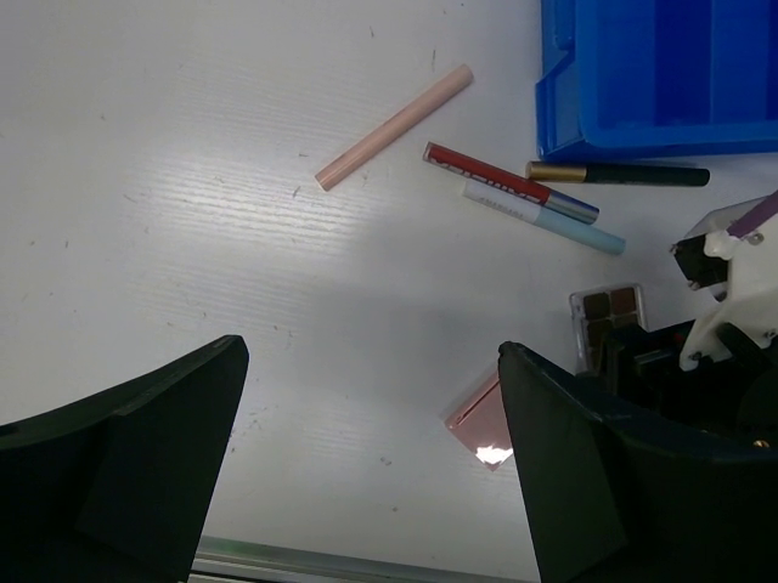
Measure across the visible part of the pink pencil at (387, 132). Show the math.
Physical span ≈ 13.0 cm
Edges: (319, 184), (470, 70)
Apparent span = √((470 - 319)² + (184 - 70)²) = 189 px
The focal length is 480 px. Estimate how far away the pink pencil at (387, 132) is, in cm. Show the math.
Depth = focal length · physical span / apparent span = 480 · 13.0 / 189 = 33.0 cm
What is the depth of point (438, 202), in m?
0.342
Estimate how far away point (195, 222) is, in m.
0.336
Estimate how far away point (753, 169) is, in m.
0.349
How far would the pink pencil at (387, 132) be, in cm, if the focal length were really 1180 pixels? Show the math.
Depth = focal length · physical span / apparent span = 1180 · 13.0 / 189 = 81.2 cm
